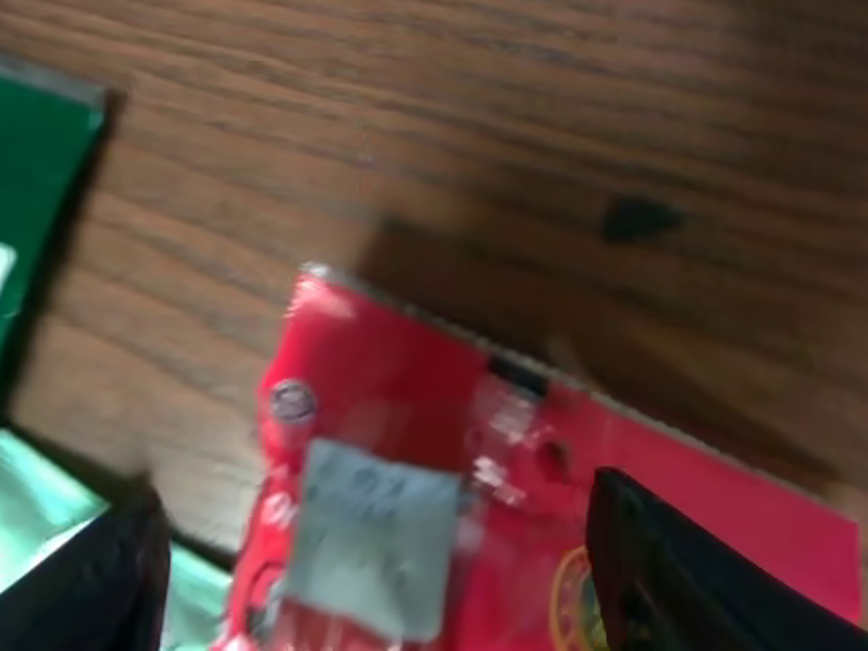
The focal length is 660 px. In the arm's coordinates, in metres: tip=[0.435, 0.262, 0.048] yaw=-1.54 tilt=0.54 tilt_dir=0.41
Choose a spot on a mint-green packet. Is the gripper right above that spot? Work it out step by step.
Mint-green packet: pixel (23, 520)
Spot straight below the gripper: (384, 505)
Error right in the image ≈ -0.091 m
Error up in the image ≈ -0.015 m
Image right, in the arm's axes = (cos(yaw), sin(yaw)) = (cos(-1.54), sin(-1.54)) = (0.031, -1.000)
Image up, in the arm's axes = (-sin(yaw), cos(yaw)) = (1.000, 0.031)
Move = error right × image right + error up × image up = -0.091 × (0.031, -1.000) + (-0.015) × (1.000, 0.031) = (-0.018, 0.091) m
New position = tip + move = (0.435, 0.262) + (-0.018, 0.091) = (0.417, 0.353) m
Distance to move = √((-0.018)² + 0.091²) = 0.093 m
Lined up (within 0.02 m)? 0.093 ≥ 0.02, so no
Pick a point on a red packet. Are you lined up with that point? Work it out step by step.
Red packet: pixel (408, 400)
Spot straight below the gripper: (384, 505)
Error right in the image ≈ 0.004 m
Error up in the image ≈ 0.018 m
Image right, in the arm's axes = (cos(yaw), sin(yaw)) = (cos(-1.54), sin(-1.54)) = (0.031, -1.000)
Image up, in the arm's axes = (-sin(yaw), cos(yaw)) = (1.000, 0.031)
Move = error right × image right + error up × image up = 0.004 × (0.031, -1.000) + 0.018 × (1.000, 0.031) = (0.018, -0.003) m
New position = tip + move = (0.435, 0.262) + (0.018, -0.003) = (0.453, 0.259) m
Distance to move = √(0.018² + (-0.003)²) = 0.018 m
Lined up (within 0.02 m)? 0.018 < 0.02, so yes
